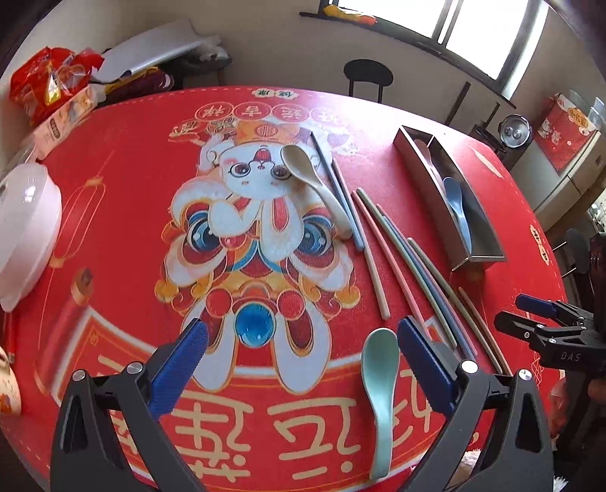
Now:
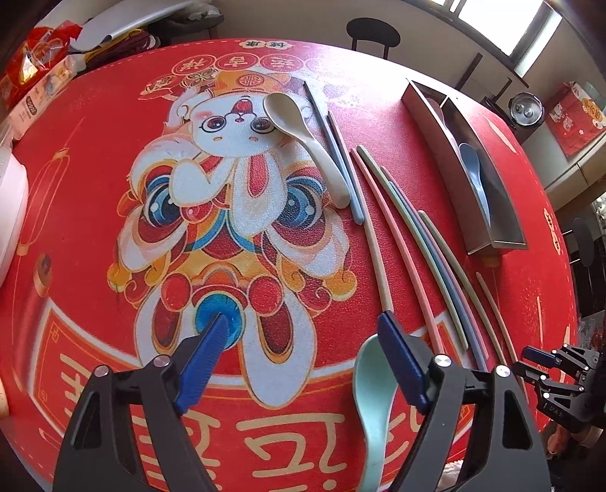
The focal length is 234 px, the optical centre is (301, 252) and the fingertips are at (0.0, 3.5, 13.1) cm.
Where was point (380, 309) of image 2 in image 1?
[379, 314]
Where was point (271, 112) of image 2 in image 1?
[287, 162]
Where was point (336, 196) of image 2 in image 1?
[341, 230]
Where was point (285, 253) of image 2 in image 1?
[305, 273]
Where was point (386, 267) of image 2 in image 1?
[382, 283]
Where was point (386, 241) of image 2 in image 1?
[381, 262]
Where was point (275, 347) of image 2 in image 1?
[299, 343]
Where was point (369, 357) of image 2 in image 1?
[372, 351]
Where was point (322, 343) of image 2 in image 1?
[335, 340]
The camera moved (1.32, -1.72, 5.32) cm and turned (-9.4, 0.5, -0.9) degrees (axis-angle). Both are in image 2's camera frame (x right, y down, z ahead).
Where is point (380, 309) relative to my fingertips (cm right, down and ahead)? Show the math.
In image 1: (379, 314)
Lens distortion: too large to triangulate
Depth ≈ 16.8 cm
Right of the camera ≈ 6.1 cm
Down from the camera ≈ 4.4 cm
Offset = (right, down, depth) - fingertips = (6.1, 4.4, 16.8) - (0.0, 3.5, 13.1) = (6.1, 0.9, 3.7) cm
Would the fingertips close on that exact spot? no
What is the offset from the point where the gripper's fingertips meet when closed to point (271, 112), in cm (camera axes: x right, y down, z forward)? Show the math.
In image 1: (287, 162)
Lens distortion: too large to triangulate
Depth ≈ 20.7 cm
Right of the camera ≈ -3.0 cm
Down from the camera ≈ -14.3 cm
Offset = (right, down, depth) - fingertips = (-3.0, -14.3, 20.7) - (0.0, 3.5, 13.1) = (-3.0, -17.8, 7.6) cm
Would the fingertips close on that exact spot? no
